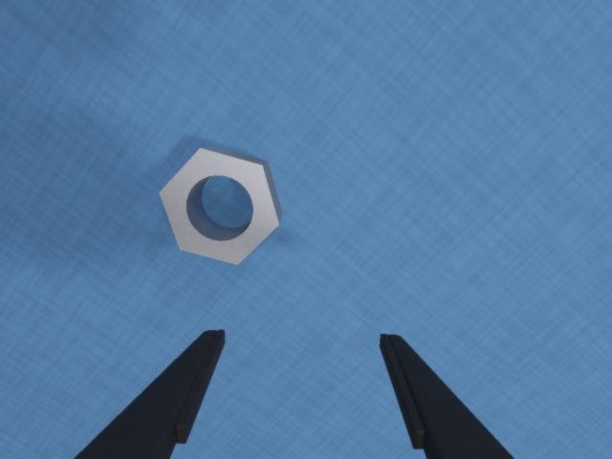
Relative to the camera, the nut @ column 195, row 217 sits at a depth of 141 mm.
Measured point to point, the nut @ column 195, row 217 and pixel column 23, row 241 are 81 mm apart.
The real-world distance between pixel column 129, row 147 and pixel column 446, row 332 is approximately 158 mm.
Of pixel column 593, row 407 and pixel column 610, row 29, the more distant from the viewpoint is pixel column 593, row 407.
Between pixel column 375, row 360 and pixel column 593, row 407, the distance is 110 mm.
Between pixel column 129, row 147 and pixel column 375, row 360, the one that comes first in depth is pixel column 129, row 147.
